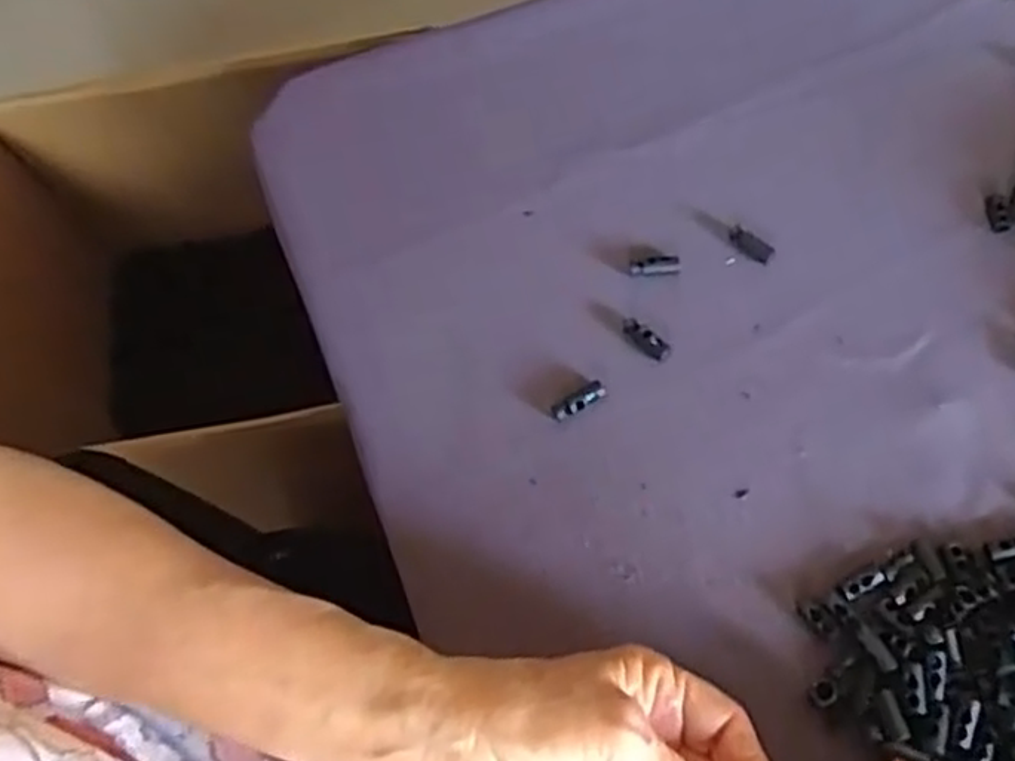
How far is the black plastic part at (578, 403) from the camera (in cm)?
40.3
